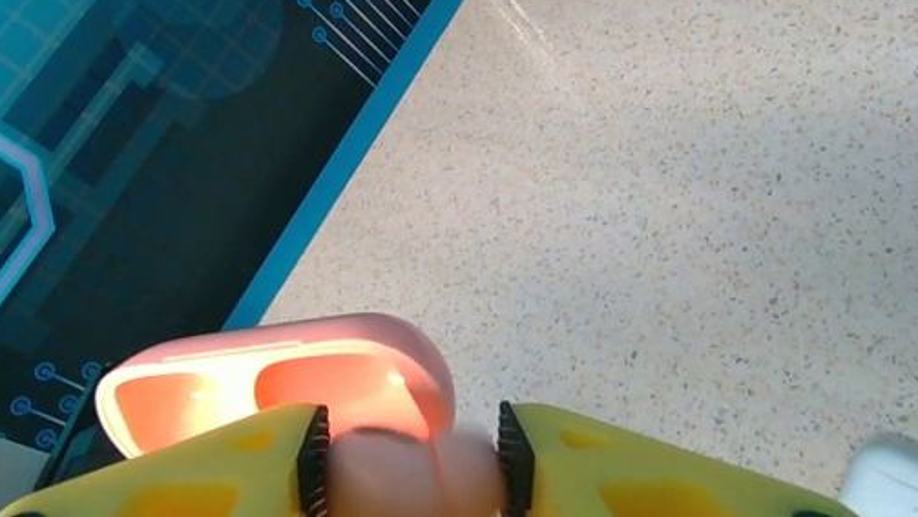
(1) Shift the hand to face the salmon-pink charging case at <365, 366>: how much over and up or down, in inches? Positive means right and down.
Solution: (-0.2, -0.3)
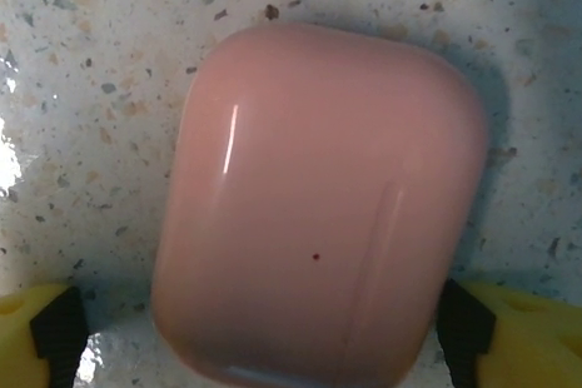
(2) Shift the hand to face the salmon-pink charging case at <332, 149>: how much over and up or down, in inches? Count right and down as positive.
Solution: (0.4, -1.6)
